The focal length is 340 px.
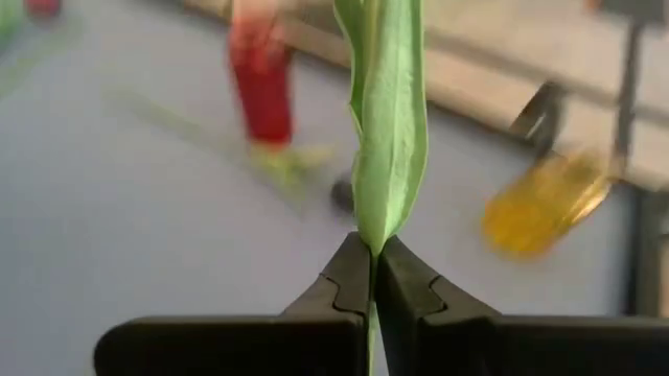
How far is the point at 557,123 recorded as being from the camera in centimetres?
35.5

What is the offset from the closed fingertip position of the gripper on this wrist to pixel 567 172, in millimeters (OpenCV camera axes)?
(162, -31, 144)

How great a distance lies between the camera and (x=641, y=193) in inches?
13.76

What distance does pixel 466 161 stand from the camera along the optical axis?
37.7cm

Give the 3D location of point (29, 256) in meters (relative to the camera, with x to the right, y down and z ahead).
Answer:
(-0.275, 0.059, 0.297)

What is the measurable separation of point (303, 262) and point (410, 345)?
251 mm

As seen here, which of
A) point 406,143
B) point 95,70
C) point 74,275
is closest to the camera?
point 406,143

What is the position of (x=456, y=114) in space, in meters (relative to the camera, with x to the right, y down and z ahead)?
(0.139, -0.089, 0.399)

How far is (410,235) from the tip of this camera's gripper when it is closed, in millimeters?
229

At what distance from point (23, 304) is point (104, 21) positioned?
1.258 ft

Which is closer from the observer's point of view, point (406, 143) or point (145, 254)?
point (406, 143)

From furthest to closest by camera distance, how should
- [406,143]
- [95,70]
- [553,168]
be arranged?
[95,70]
[553,168]
[406,143]

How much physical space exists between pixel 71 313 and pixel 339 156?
0.913 ft

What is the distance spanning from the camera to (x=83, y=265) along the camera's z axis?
0.971ft

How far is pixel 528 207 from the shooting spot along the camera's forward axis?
272mm

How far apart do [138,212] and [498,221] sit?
340 mm

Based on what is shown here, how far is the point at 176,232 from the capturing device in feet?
1.039

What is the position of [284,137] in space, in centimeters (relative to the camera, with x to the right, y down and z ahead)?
(-5.7, -5.6, 36.1)

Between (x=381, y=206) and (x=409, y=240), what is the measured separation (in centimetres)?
24.3

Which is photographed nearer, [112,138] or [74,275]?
[74,275]

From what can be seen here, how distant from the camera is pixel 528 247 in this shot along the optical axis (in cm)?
27.7

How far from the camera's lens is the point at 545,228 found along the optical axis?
0.850ft

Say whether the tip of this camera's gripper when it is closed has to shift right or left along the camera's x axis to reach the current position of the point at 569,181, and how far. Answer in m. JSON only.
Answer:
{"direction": "right", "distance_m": 0.161}

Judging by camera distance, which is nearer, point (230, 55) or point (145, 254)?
point (230, 55)

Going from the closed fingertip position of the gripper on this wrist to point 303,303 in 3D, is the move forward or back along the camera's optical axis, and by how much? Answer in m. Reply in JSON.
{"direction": "back", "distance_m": 0.047}

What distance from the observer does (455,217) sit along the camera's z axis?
34.0 centimetres

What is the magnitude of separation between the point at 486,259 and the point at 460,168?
0.340 ft
